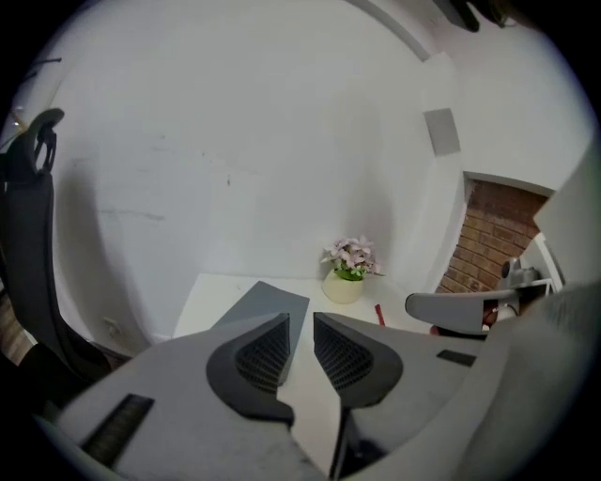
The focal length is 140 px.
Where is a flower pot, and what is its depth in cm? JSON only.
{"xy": [341, 291], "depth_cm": 38.9}
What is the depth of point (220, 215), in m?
0.34
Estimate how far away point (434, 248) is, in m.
0.55
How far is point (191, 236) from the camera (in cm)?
32.7
